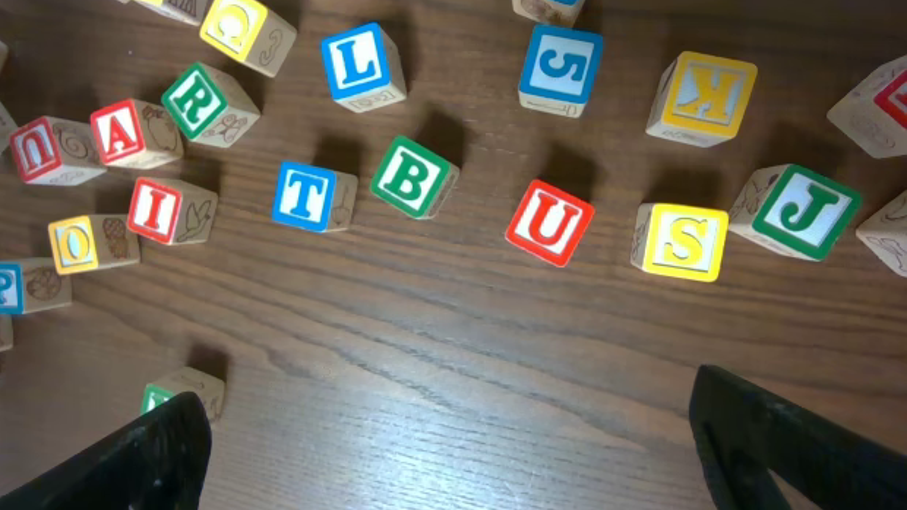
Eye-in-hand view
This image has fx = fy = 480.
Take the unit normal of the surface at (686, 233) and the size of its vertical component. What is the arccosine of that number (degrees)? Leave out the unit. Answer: 1
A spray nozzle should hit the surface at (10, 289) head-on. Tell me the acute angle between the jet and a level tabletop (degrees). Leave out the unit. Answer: 90
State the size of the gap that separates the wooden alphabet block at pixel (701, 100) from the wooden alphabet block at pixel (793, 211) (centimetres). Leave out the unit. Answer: 2.0
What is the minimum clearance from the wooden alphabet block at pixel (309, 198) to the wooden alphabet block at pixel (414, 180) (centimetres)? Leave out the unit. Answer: 1.6
